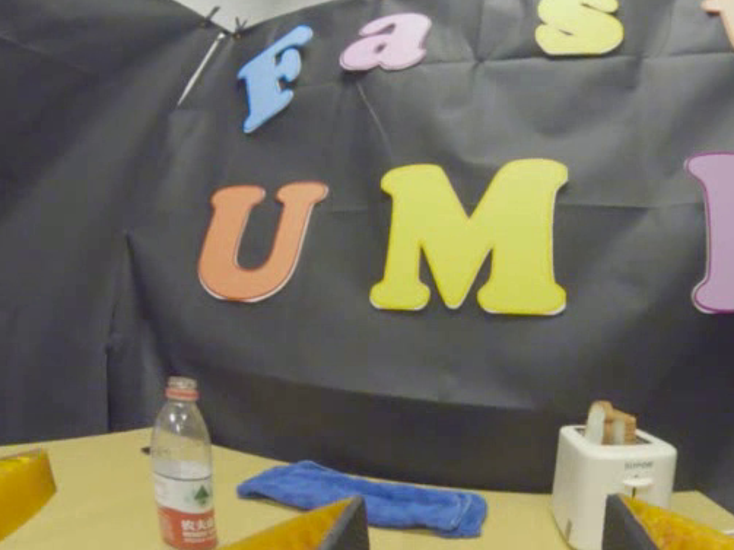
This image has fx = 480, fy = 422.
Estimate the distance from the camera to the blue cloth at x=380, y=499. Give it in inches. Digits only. 24.0
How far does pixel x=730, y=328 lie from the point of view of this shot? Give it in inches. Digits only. 21.0
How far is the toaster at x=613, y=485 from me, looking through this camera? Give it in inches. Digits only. 16.1
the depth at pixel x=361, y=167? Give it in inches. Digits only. 37.3
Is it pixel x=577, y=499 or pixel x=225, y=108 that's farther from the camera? pixel x=225, y=108
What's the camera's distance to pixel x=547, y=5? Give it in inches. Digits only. 34.0
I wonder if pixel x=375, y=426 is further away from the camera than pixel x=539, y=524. yes
